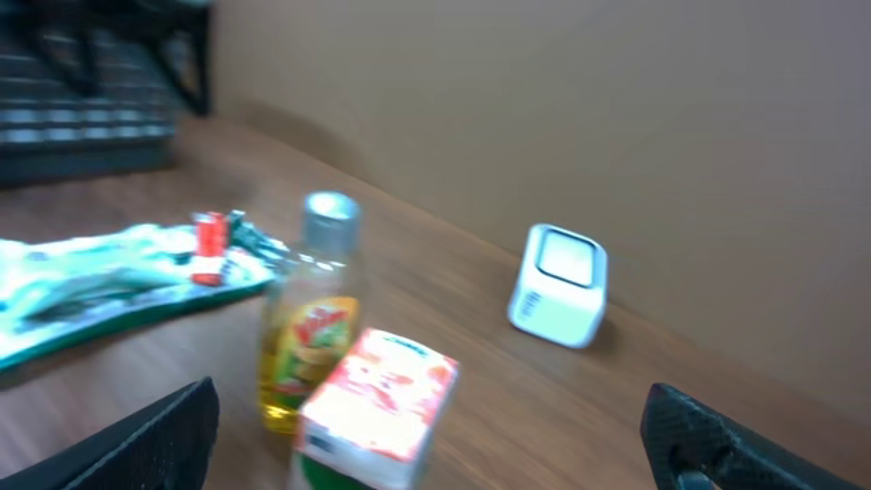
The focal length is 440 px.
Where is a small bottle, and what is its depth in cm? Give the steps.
Location: (313, 313)
Edges: (265, 307), (360, 318)
Size in pixels = sqrt((360 - 265)^2 + (318 - 307)^2) = 96 px
True size: about 5.8 cm
Distance = focal length * true size / size in pixels = 440 * 5.8 / 96 = 26.6 cm
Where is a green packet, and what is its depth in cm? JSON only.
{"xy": [91, 286], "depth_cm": 32.4}
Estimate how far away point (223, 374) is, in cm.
32.6
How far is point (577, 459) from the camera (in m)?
0.342
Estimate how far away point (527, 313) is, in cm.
47.6
